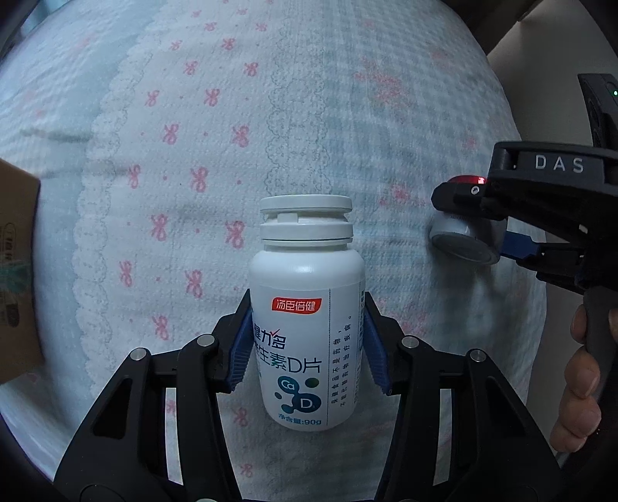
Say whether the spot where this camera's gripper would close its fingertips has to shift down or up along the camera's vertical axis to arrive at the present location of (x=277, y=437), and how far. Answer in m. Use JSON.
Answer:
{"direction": "down", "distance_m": 0.099}

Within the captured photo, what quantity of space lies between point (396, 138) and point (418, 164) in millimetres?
24

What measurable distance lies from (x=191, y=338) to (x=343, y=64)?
0.217 meters

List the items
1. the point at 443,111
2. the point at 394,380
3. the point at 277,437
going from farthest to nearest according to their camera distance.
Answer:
the point at 443,111 > the point at 277,437 > the point at 394,380

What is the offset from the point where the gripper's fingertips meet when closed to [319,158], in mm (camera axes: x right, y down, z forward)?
(6, -81, 7)

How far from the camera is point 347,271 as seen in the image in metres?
0.078

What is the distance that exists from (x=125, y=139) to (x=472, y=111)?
0.303m

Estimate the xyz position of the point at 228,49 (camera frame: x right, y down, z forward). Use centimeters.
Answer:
(-6.3, -14.3, 13.2)

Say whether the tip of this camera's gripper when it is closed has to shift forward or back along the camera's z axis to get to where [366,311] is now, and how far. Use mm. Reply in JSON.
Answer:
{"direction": "back", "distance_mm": 36}

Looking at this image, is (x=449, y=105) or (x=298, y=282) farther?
(x=449, y=105)

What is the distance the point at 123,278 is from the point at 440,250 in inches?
8.05

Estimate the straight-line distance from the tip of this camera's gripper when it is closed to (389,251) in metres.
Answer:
0.056

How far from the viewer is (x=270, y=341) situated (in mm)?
77

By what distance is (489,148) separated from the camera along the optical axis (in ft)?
0.568

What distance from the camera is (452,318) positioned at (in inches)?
5.71

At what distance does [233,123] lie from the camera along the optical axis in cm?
12.9

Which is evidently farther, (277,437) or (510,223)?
(510,223)

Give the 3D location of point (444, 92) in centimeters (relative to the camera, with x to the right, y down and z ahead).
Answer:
(12.9, -13.8, 17.0)

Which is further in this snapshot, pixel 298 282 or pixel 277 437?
pixel 277 437

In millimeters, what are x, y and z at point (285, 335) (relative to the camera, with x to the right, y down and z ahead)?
(-8, 33, 74)

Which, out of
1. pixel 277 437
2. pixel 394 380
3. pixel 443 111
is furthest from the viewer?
pixel 443 111

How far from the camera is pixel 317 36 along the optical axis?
0.150 meters

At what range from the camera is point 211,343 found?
2.79 inches

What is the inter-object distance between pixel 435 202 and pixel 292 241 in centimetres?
9.9

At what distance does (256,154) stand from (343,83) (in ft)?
0.284

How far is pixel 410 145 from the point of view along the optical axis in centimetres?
15.2

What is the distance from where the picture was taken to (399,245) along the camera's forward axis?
14.2cm
